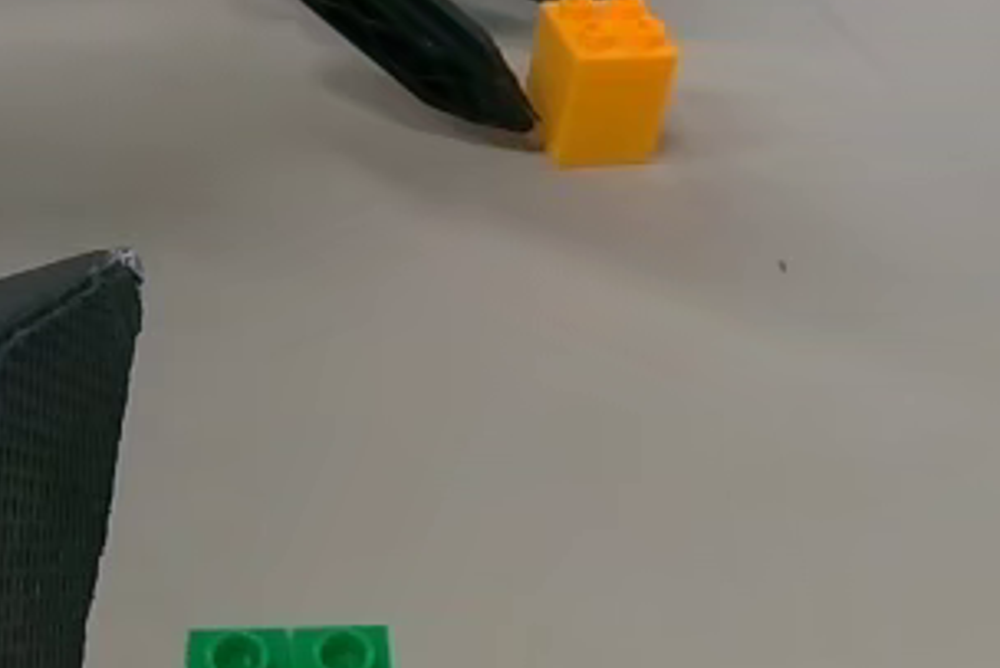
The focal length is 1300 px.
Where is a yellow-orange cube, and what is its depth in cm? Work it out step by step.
Position in the image: (600, 51)
Edge pixels: (531, 78), (672, 78)
Span in pixels = 672 - 531 = 141 px
True span ≈ 3.9 cm
Distance = focal length · true span / span in pixels = 1300 · 3.9 / 141 = 36.0 cm
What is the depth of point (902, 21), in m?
0.46
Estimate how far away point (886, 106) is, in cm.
40.9
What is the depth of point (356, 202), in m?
0.33
